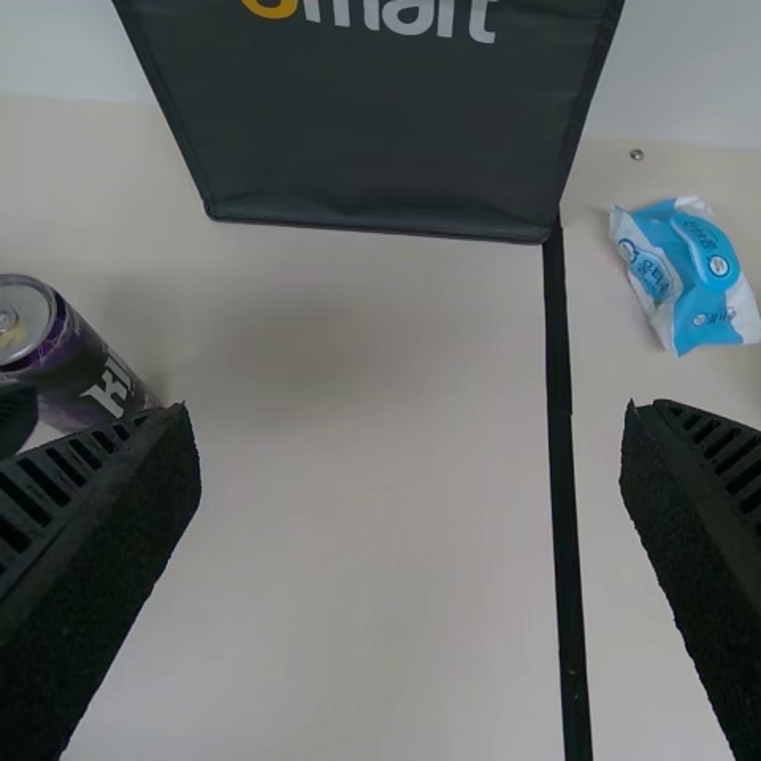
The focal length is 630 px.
(1) Is the width of the blue-and-white packet above 5 centimetres? (Y/N)
Solution: Y.
(2) Measure longest side of the blue-and-white packet. (in centimetres) Round it.
Solution: Approx. 13 centimetres.
(3) Can you measure the bag at x=427, y=118 to the can at x=11, y=325 (centimetres)? Round it.
Solution: Approx. 28 centimetres.
(4) distance from camera to the can (centimetres)? Round it.
Solution: Approx. 31 centimetres.
